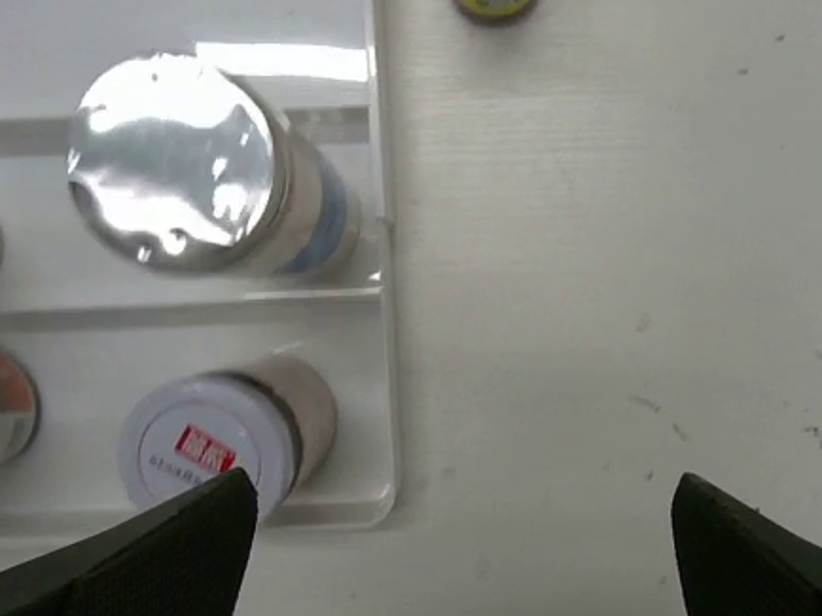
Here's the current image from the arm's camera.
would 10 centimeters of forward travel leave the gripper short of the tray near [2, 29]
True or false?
True

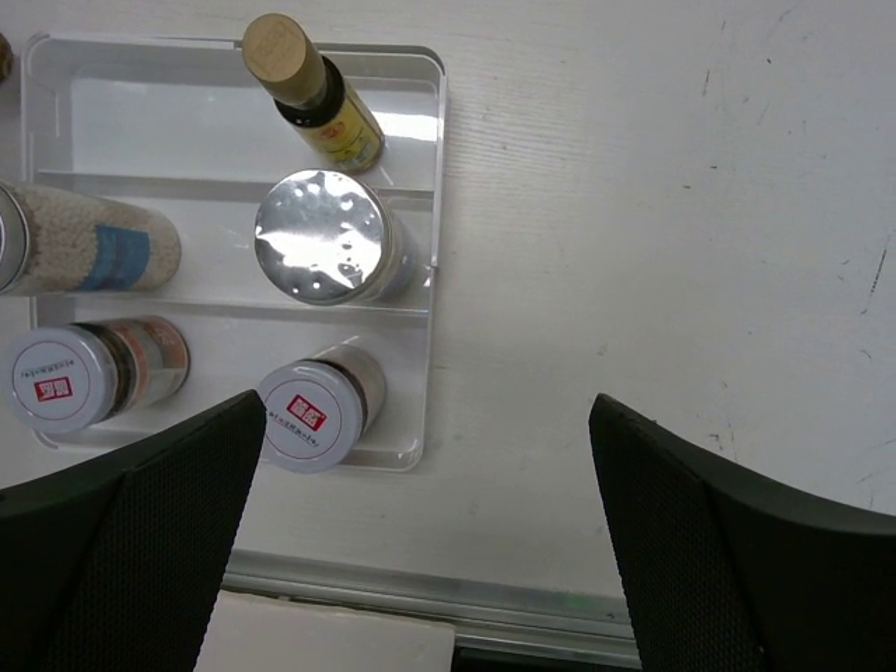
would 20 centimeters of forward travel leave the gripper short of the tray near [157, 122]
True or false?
True

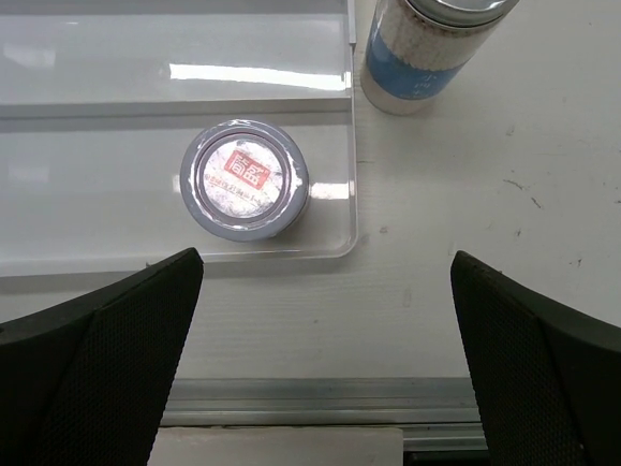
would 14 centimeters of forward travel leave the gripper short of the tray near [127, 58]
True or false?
True

